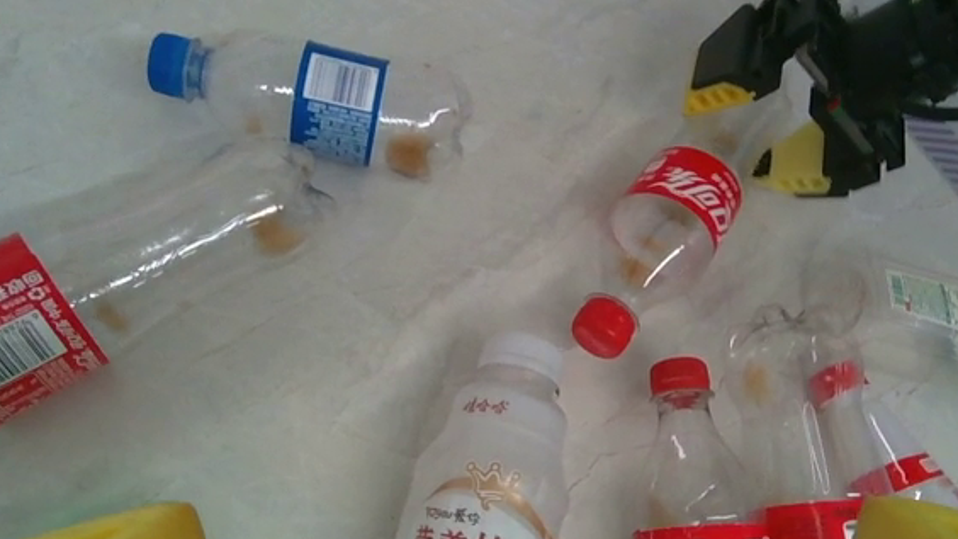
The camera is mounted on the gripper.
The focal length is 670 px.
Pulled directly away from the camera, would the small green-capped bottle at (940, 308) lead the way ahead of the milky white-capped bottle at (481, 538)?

yes

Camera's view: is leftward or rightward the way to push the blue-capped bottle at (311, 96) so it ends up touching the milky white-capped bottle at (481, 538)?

rightward

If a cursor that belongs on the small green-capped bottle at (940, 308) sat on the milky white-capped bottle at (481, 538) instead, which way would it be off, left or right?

left

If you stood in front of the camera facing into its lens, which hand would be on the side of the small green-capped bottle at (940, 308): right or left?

left

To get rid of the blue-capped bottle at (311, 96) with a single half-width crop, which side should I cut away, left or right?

left

